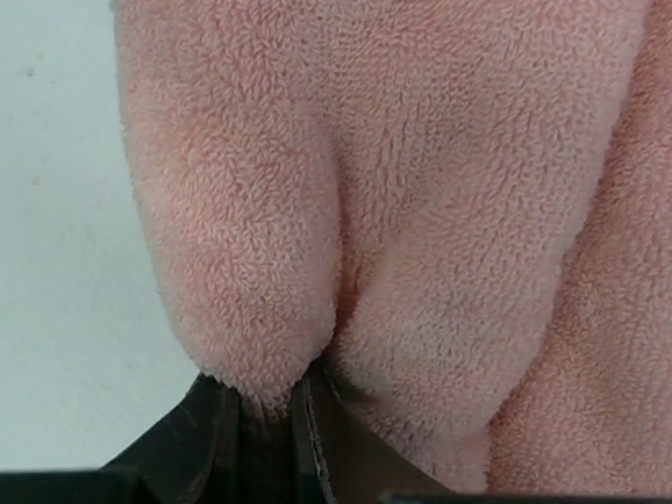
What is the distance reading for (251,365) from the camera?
110 mm

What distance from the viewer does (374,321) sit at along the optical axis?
0.387ft

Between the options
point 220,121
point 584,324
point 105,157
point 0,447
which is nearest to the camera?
point 220,121

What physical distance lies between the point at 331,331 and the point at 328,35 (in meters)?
0.05

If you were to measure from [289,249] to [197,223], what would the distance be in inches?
0.63

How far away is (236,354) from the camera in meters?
0.11

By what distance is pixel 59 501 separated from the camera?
0.03 meters

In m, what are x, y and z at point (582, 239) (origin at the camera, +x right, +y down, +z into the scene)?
(0.046, -0.002, 0.126)

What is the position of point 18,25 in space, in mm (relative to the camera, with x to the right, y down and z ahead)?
(-93, -67, 184)

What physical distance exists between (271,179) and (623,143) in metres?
0.06

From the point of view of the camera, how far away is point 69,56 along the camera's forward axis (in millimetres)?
179

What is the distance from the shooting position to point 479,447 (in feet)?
0.43

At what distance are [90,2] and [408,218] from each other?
0.12m

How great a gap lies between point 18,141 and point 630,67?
6.49 inches

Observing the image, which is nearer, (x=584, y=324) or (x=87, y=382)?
(x=584, y=324)

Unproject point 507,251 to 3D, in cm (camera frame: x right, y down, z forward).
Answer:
(2.9, 0.0, 11.2)

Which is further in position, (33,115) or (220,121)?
(33,115)

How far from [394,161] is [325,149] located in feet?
0.04

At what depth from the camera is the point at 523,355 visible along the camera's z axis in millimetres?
120

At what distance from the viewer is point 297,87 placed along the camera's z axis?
0.358 ft

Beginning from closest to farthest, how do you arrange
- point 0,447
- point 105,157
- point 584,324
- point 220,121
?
point 220,121
point 584,324
point 105,157
point 0,447

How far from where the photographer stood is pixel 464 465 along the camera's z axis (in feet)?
0.42
